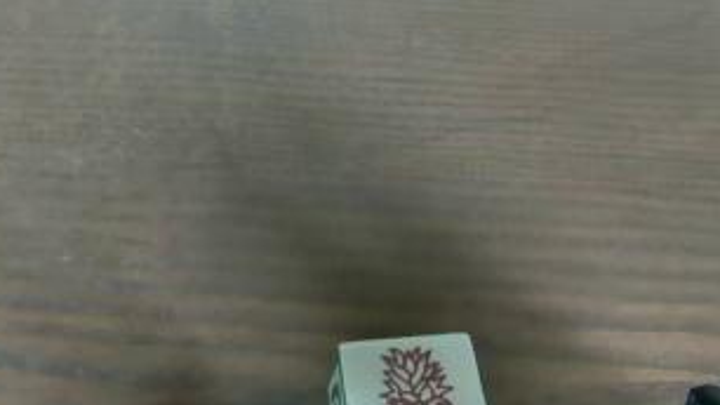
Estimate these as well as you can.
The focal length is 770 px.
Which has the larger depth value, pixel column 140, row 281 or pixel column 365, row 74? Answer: That would be pixel column 365, row 74.
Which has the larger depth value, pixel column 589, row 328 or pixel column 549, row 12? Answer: That would be pixel column 549, row 12.
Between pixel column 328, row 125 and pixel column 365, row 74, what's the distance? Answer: My estimate is 24 mm.
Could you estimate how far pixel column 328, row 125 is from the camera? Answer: Pixel column 328, row 125 sits about 232 mm away.
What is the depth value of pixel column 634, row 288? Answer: I'd estimate 220 mm.
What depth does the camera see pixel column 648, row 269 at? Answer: Depth: 223 mm.
